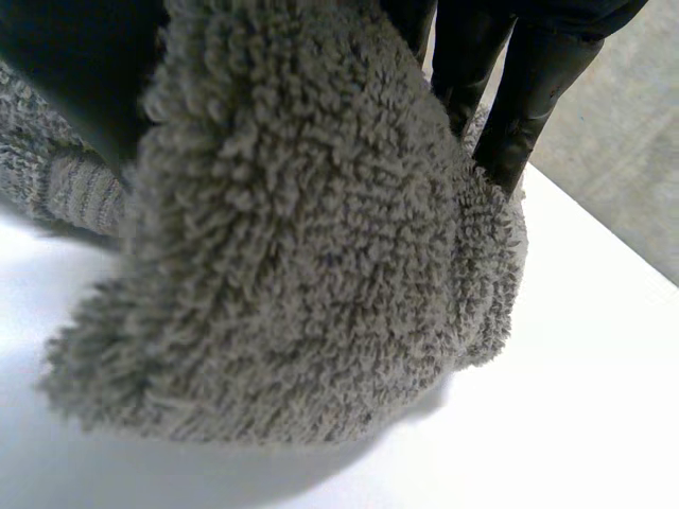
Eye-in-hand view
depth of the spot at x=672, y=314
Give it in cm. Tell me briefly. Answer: The distance from the camera to the spot at x=672, y=314 is 37.2 centimetres.
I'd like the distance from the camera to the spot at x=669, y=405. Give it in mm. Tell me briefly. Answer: The distance from the camera to the spot at x=669, y=405 is 225 millimetres.
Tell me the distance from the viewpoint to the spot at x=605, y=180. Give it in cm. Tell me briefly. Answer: The camera is separated from the spot at x=605, y=180 by 55.9 centimetres.
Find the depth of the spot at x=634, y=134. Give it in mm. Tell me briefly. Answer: From where the picture was taken, the spot at x=634, y=134 is about 532 millimetres away.
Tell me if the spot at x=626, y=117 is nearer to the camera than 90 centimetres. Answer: Yep.
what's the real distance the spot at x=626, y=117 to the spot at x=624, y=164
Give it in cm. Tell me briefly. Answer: The straight-line distance between the spot at x=626, y=117 and the spot at x=624, y=164 is 6.1 centimetres.
